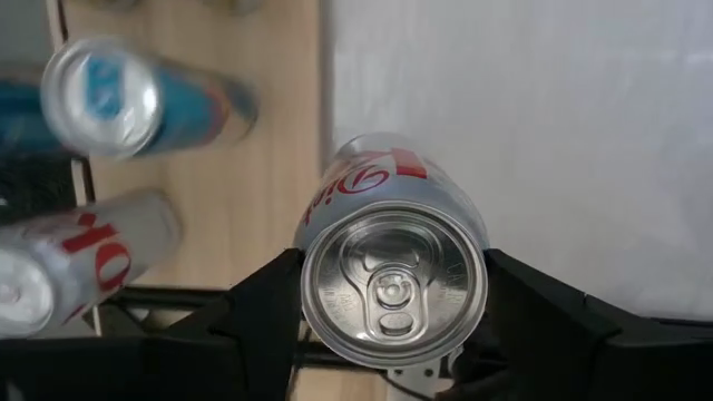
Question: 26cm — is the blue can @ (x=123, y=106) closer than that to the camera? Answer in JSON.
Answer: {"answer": true}

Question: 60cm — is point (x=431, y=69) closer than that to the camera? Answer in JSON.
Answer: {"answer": true}

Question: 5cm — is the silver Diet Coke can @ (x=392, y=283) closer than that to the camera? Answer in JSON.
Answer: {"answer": false}

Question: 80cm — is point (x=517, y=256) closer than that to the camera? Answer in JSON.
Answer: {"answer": true}

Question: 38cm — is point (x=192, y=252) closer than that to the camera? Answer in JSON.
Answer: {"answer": true}

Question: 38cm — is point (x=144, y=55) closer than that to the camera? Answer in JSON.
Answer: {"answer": true}

